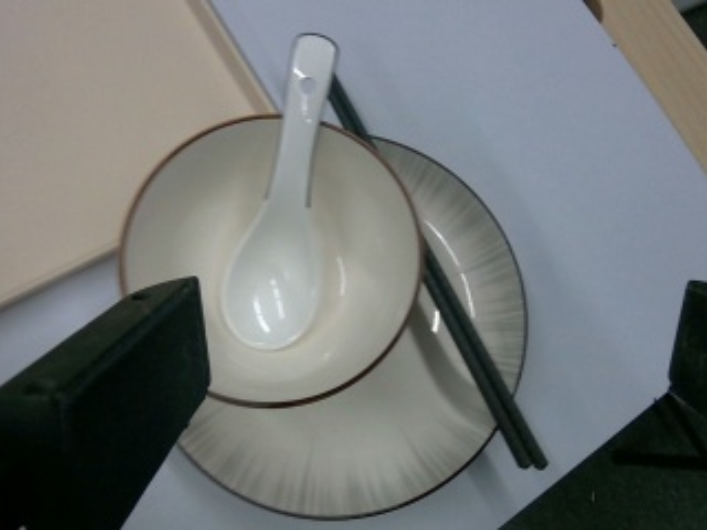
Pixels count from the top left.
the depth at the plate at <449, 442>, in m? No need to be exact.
0.22 m
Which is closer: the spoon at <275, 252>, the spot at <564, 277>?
the spoon at <275, 252>
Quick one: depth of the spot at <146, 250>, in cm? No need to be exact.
19 cm
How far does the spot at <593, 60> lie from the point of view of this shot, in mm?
300 mm
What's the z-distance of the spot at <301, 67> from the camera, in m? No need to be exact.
0.19 m
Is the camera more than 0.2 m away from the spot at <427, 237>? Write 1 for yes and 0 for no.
1
